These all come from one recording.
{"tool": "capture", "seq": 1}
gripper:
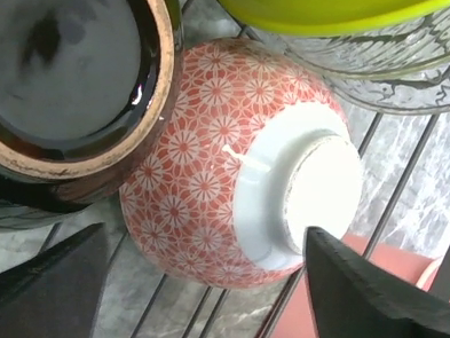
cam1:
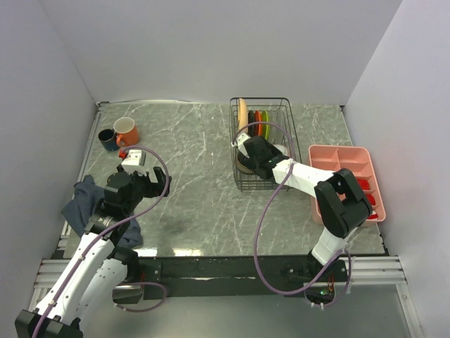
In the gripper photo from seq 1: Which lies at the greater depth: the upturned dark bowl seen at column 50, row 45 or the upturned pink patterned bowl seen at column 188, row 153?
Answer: That's the upturned pink patterned bowl.
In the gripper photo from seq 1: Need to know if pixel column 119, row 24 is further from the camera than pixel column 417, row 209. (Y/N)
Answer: N
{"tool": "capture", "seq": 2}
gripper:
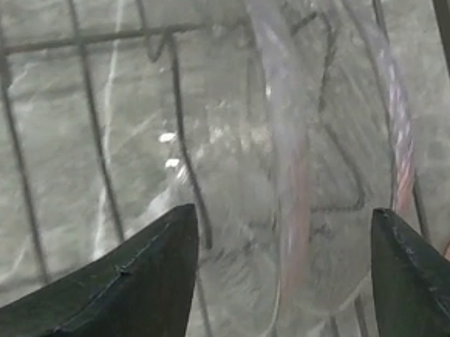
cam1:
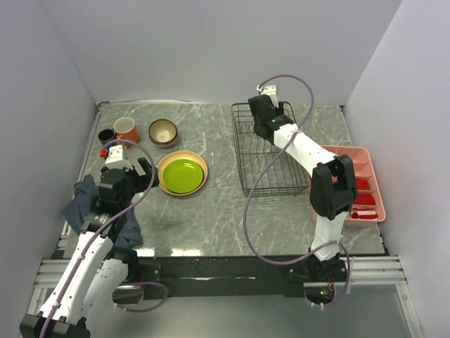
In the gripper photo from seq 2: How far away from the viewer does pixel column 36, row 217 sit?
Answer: Looks like 289mm.
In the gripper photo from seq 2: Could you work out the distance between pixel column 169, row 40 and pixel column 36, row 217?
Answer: roughly 105mm
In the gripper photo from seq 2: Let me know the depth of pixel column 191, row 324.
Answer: 304mm.
